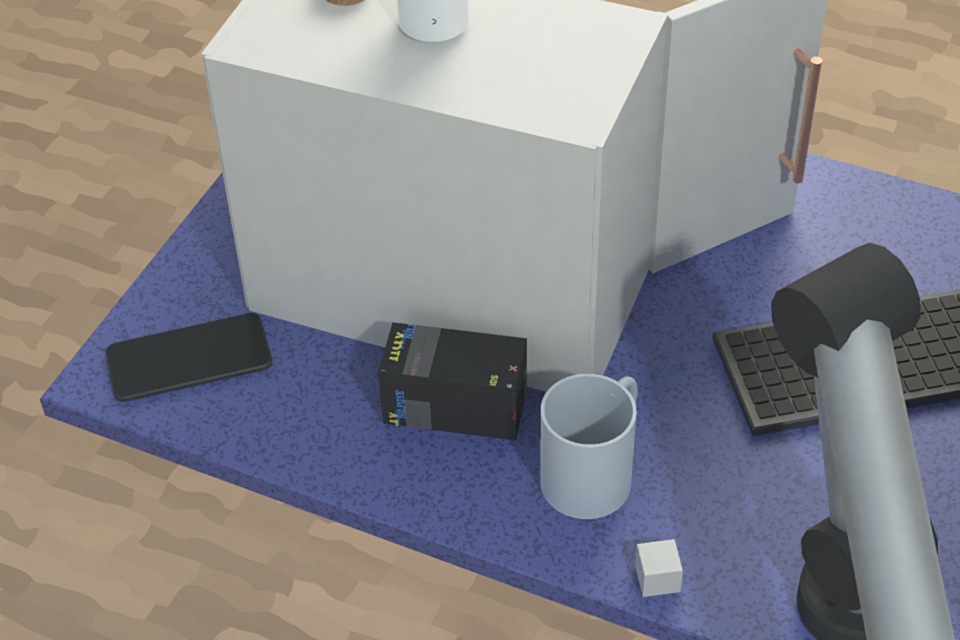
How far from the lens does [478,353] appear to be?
162.4 centimetres

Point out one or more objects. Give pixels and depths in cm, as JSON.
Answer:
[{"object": "phone", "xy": [188, 357], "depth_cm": 172.2}, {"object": "box", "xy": [453, 380], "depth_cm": 160.2}]

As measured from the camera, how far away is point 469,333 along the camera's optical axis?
1641 mm

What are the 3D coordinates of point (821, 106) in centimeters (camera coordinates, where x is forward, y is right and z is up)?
(323.7, 64.8, 40.5)

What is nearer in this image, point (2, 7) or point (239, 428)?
point (239, 428)

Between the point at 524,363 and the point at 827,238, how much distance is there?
40.1cm

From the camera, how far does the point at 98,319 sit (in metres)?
2.904

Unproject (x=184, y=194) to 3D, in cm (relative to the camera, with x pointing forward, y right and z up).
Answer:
(310.9, -53.9, 22.9)

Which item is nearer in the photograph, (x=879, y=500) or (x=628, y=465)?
(x=879, y=500)

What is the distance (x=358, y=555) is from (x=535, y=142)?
124.0 centimetres

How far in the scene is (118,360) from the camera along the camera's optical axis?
1721mm

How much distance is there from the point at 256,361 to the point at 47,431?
1.134m

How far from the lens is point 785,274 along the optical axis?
179.4cm

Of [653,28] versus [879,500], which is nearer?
[879,500]

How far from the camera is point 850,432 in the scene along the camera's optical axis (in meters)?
1.246

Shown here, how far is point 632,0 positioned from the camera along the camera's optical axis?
347.2 cm

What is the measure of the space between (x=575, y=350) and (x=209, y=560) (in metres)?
1.109

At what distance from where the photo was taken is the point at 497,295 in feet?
5.300
